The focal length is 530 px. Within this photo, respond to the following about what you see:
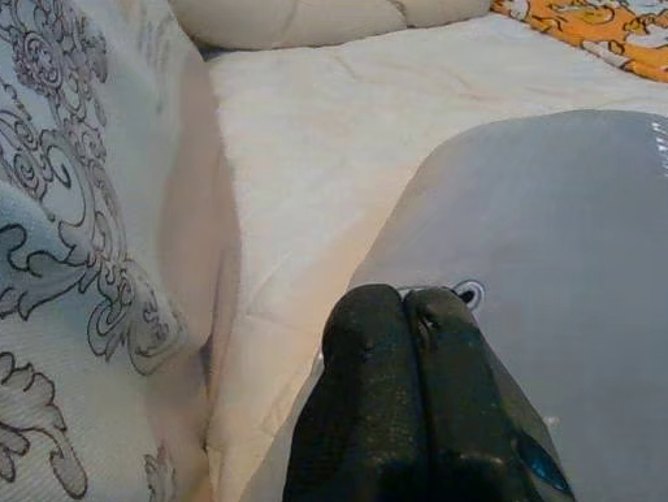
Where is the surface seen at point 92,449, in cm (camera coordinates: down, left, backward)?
(7.2, 8.8, -19.6)

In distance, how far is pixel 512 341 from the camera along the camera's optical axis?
235 mm

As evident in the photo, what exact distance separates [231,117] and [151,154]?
38.7 centimetres

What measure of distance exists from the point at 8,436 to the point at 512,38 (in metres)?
1.144

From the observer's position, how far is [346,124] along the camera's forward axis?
0.785 meters

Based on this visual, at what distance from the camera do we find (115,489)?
0.204 m

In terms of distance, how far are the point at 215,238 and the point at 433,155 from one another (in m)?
0.231

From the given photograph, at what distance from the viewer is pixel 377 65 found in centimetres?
98.9

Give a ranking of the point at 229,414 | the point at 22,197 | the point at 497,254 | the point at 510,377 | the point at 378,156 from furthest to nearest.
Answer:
the point at 378,156, the point at 229,414, the point at 497,254, the point at 22,197, the point at 510,377

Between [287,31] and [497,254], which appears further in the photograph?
[287,31]

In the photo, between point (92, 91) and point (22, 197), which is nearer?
point (22, 197)

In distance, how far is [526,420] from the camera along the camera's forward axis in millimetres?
66

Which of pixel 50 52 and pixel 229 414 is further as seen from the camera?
pixel 229 414

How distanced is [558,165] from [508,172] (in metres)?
0.030

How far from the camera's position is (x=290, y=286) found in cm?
49.5

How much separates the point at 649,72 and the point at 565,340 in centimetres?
83.4

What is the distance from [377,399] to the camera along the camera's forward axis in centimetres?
6.4

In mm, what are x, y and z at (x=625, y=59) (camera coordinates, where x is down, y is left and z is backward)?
(-334, -508, -920)

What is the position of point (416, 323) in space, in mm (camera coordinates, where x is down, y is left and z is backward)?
(11, -13, -82)

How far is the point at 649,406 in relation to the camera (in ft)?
0.668

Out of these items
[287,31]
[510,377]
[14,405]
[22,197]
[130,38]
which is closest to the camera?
[510,377]

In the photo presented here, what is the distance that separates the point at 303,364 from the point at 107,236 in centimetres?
17.9

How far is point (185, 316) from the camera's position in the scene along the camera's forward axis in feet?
1.309
